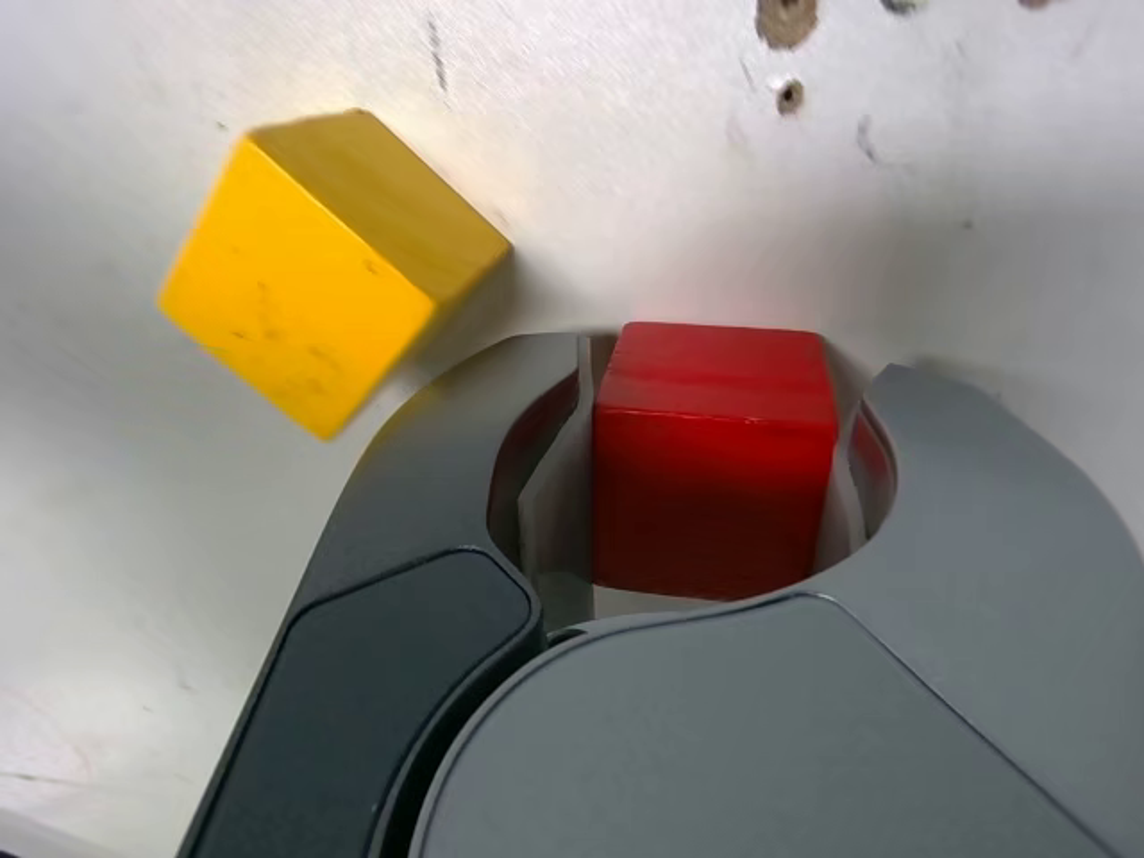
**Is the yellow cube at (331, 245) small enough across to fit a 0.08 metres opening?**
Yes

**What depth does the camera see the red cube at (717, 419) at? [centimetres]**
It's about 10.6 centimetres away.

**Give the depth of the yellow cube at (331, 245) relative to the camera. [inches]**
Roughly 4.2 inches.

